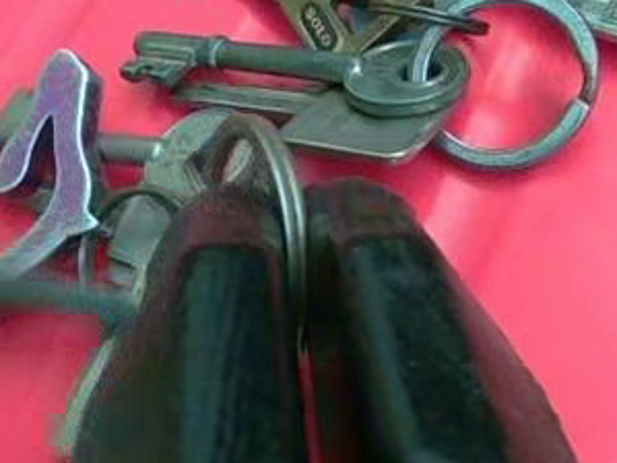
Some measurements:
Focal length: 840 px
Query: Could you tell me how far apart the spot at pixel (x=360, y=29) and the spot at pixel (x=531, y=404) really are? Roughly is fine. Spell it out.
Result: Three inches
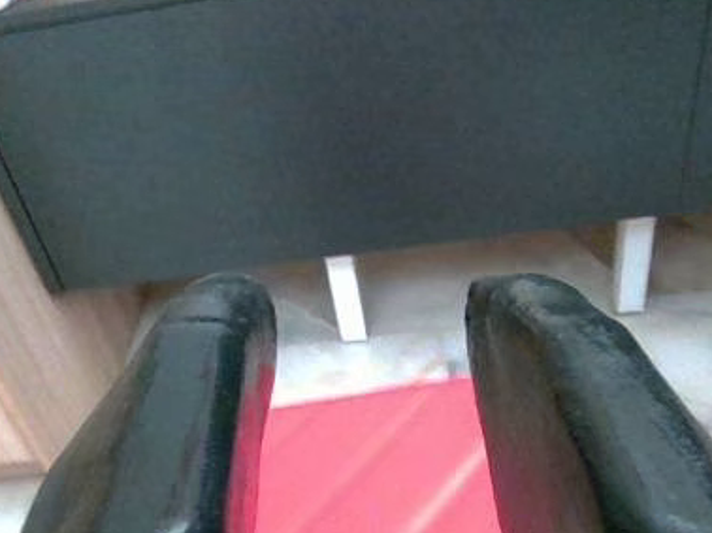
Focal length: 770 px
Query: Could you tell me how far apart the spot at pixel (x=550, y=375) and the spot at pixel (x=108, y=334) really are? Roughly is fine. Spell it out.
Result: Forty-four inches
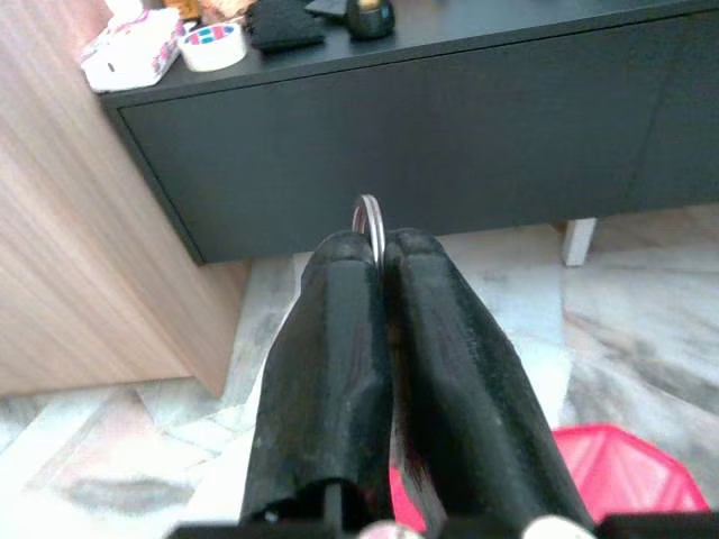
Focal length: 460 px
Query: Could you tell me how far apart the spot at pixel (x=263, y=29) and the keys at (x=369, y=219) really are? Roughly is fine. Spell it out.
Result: Twenty-six inches
